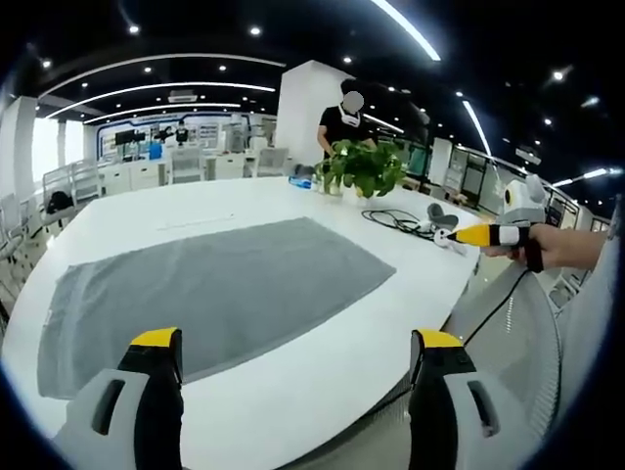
Query: Is the spot at pixel (254, 70) farther from the camera than the spot at pixel (427, 285)? Answer yes or no.
Result: yes
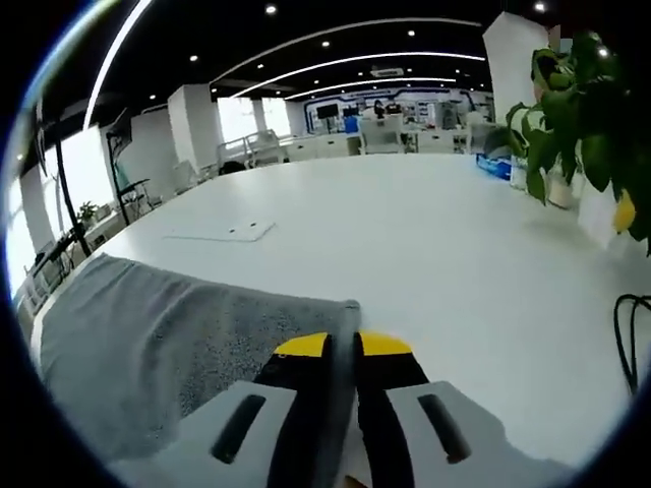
Query: Is the spot at pixel (402, 155) farther from the camera than the spot at pixel (442, 83)? Answer yes or no.
Result: no
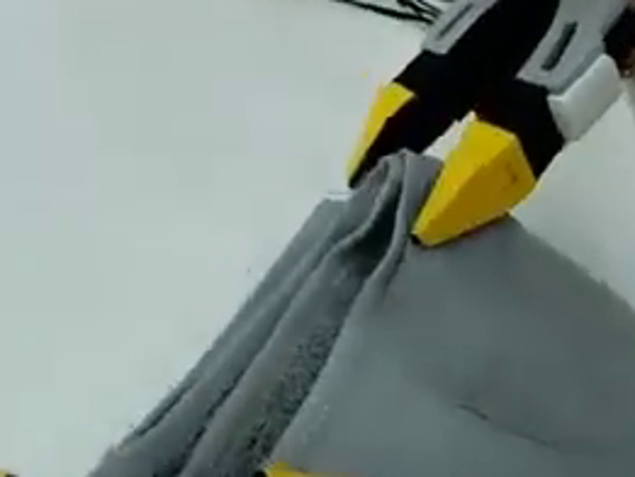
Query: Is the spot at pixel (186, 198) farther from the camera than the spot at pixel (395, 225)? Answer yes or no.
Result: yes
